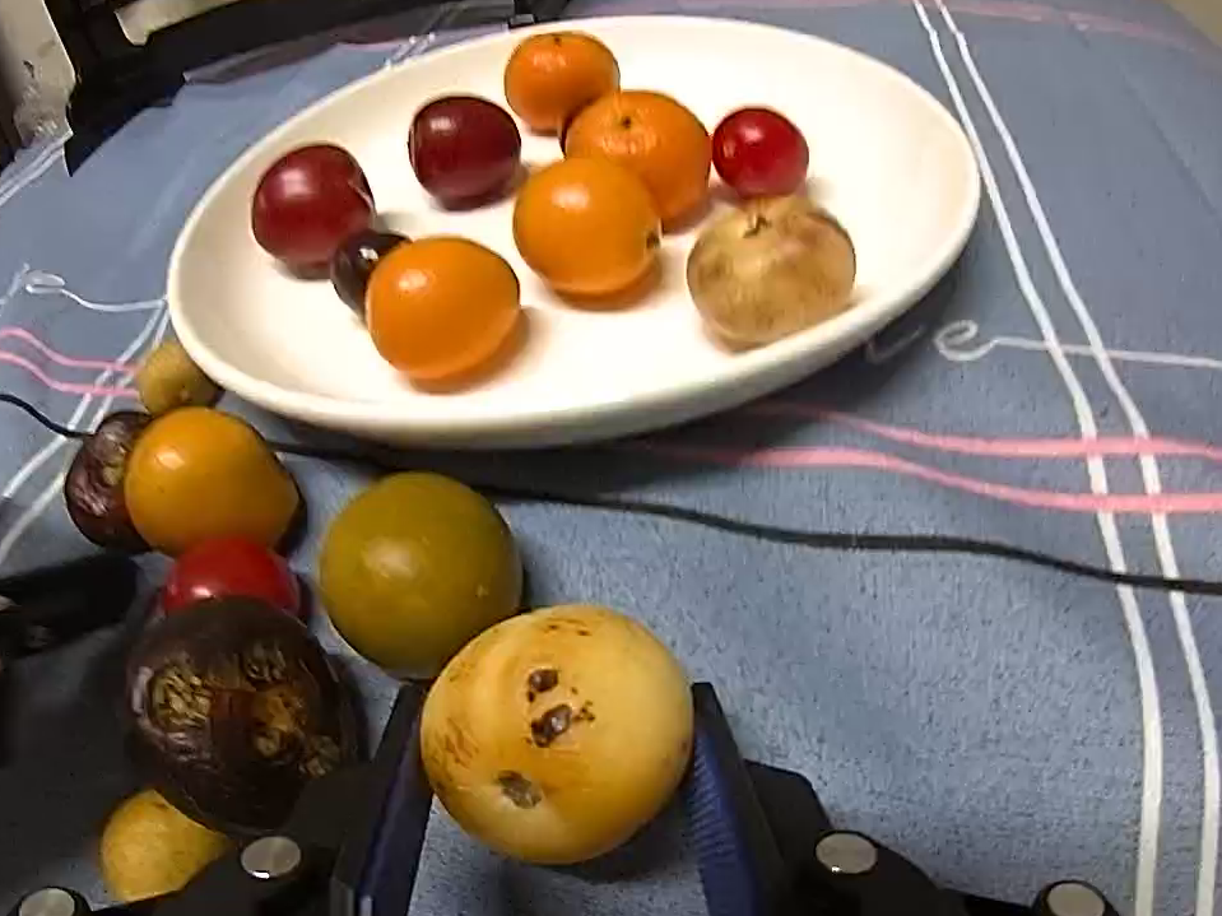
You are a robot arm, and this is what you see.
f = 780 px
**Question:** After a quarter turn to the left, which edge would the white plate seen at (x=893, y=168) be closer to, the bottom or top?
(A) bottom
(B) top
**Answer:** B

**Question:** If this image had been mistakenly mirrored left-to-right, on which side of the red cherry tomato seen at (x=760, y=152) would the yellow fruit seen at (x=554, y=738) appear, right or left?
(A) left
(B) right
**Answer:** B

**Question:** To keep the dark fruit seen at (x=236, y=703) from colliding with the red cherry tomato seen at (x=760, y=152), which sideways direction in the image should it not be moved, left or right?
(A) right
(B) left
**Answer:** A

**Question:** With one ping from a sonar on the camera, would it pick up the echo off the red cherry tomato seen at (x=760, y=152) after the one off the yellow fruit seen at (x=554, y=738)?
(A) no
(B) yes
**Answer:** B

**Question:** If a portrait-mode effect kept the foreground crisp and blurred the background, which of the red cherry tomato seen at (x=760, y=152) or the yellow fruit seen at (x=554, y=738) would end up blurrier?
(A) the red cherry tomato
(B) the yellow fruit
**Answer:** A

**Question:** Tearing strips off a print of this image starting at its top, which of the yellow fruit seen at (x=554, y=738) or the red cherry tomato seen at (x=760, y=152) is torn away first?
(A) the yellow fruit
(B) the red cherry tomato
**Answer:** B

